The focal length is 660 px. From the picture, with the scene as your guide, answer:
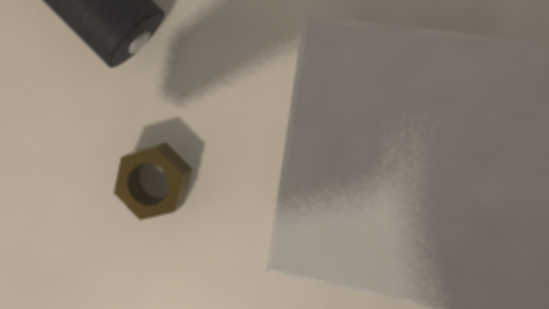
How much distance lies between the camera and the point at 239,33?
154 millimetres

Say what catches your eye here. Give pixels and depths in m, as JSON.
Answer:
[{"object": "nut", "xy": [136, 191], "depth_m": 0.160}]

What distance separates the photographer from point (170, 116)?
160 mm

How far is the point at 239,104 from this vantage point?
157 millimetres

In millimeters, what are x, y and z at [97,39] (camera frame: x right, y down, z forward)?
(-39, -25, 142)

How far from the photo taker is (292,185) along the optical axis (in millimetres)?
112

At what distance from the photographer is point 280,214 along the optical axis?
0.373ft

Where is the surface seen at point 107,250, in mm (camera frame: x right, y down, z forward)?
(-44, 25, 169)

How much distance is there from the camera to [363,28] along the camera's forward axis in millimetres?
106

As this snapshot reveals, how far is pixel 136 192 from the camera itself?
159 millimetres

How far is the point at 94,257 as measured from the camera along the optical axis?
0.17 m
